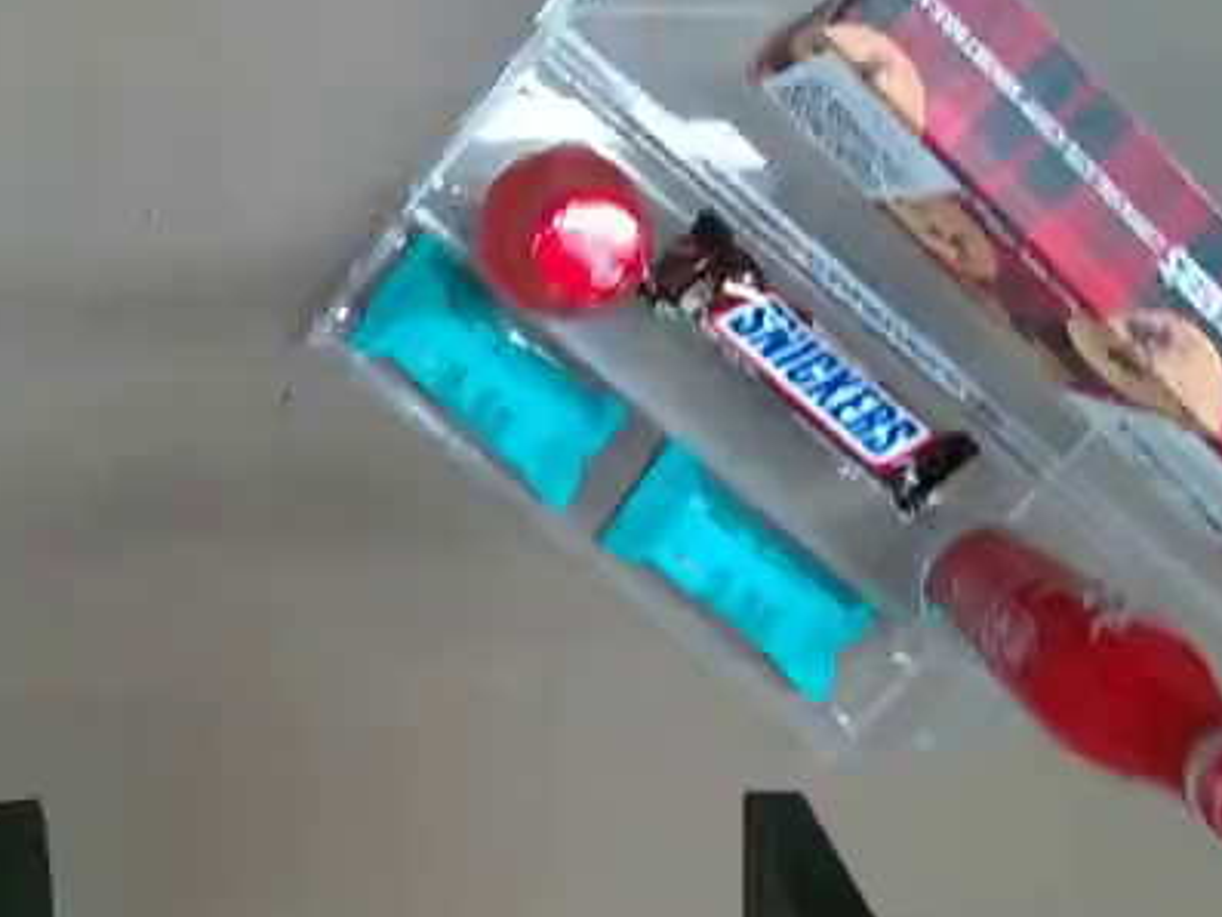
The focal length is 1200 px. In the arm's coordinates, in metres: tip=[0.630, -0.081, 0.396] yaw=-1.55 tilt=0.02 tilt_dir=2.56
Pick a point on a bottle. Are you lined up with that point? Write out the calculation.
Bottle: at (1106, 675)
Going straight down, the gripper lands at: (464, 404)
Error right in the picture: about 0.195 m
Error up in the picture: about -0.059 m
Picture right, in the arm's axes = (cos(yaw), sin(yaw)) = (cos(-1.55), sin(-1.55)) = (0.021, -1.000)
Picture up, in the arm's axes = (-sin(yaw), cos(yaw)) = (1.000, 0.021)
Move = error right * picture right + error up * picture up = 0.195 * (0.021, -1.000) + (-0.059) * (1.000, 0.021) = (-0.055, -0.196) m
Goal = tip + move = (0.630, -0.081) + (-0.055, -0.196) = (0.575, -0.277) m
Length of the move = sqrt((-0.055)^2 + (-0.196)^2) = 0.204 m
Lined up (within 0.02 m)? 0.204 >= 0.02, so no
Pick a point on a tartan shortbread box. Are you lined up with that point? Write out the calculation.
Tartan shortbread box: at (931, 81)
Going straight down, the gripper lands at: (464, 404)
Error right in the picture: about 0.119 m
Error up in the picture: about 0.109 m
Picture right, in the arm's axes = (cos(yaw), sin(yaw)) = (cos(-1.55), sin(-1.55)) = (0.021, -1.000)
Picture up, in the arm's axes = (-sin(yaw), cos(yaw)) = (1.000, 0.021)
Move = error right * picture right + error up * picture up = 0.119 * (0.021, -1.000) + 0.109 * (1.000, 0.021) = (0.111, -0.117) m
Goal = tip + move = (0.630, -0.081) + (0.111, -0.117) = (0.741, -0.198) m
Length of the move = sqrt(0.111^2 + (-0.117)^2) = 0.161 m
Lined up (within 0.02 m)? 0.161 >= 0.02, so no
